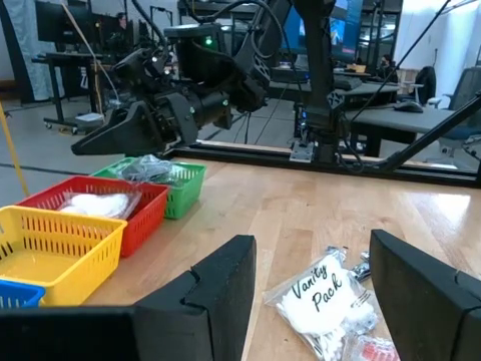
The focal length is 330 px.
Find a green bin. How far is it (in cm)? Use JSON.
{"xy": [183, 195], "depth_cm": 48.3}
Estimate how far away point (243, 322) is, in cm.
8.6
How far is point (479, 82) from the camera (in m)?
3.10
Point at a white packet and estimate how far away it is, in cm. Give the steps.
Position in the image: (322, 301)
Opposite edges: (302, 272), (347, 337)
Apparent span = √((347 - 302)² + (337 - 272)²) = 79 px
Physical span ≈ 7.5 cm
Distance = focal length × physical span / apparent span = 330 × 7.5 / 79 = 31.3 cm
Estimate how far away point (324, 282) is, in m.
0.32
